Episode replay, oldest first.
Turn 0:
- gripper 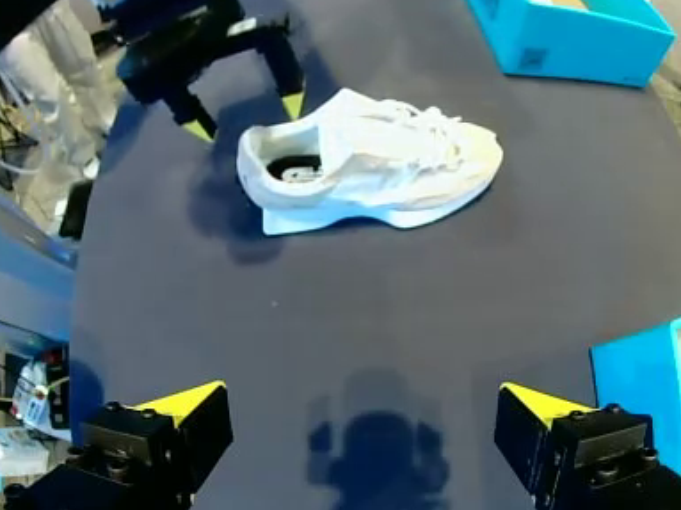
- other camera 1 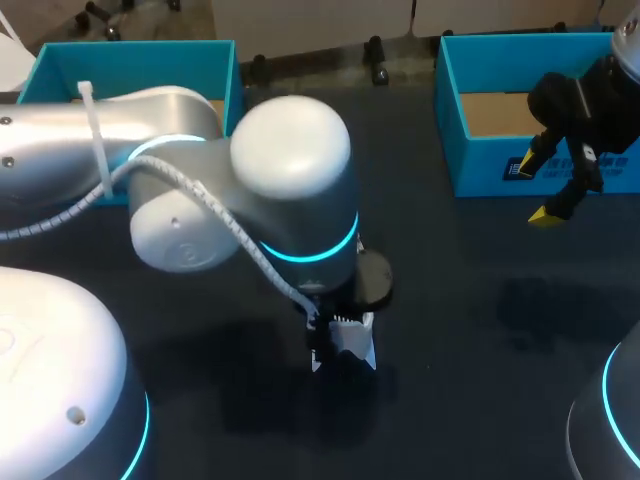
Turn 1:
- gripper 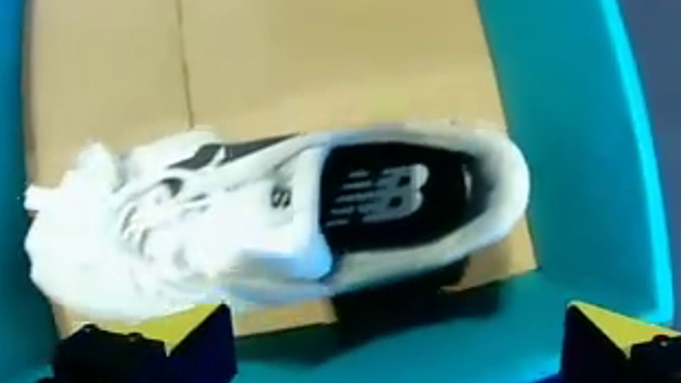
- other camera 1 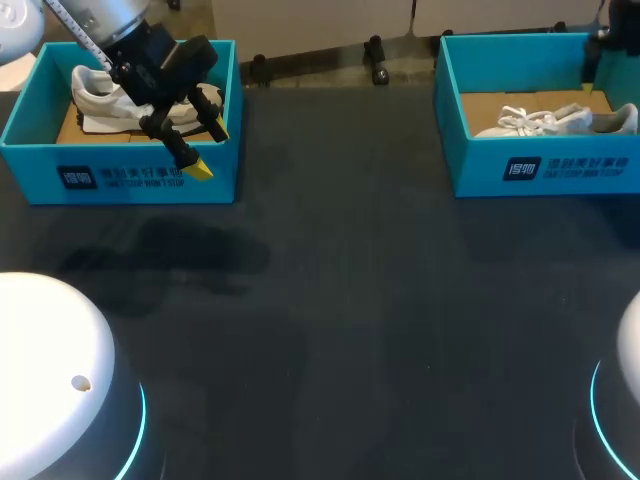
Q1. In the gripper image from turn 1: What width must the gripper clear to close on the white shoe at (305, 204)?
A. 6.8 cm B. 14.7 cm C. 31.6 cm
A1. A. 6.8 cm

